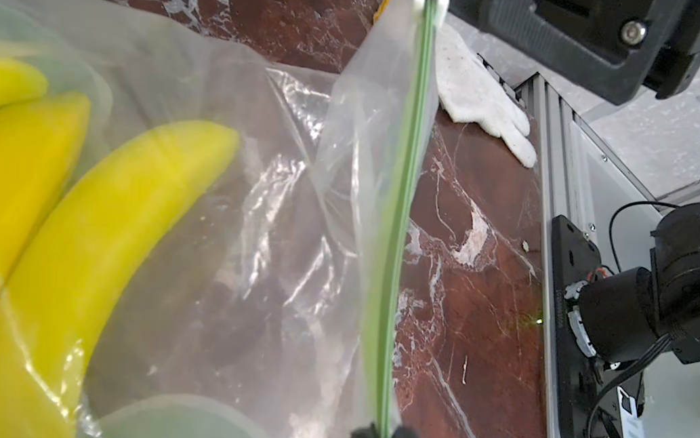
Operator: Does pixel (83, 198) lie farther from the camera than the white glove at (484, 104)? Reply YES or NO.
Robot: NO
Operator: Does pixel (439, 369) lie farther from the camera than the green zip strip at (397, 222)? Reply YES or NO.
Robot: YES
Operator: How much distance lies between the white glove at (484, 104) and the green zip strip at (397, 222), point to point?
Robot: Close to 34.9 centimetres.
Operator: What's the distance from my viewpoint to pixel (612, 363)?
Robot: 36.1 centimetres from the camera.
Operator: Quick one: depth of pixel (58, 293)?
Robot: Depth: 14.8 centimetres.
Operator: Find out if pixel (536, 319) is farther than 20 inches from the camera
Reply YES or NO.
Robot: NO
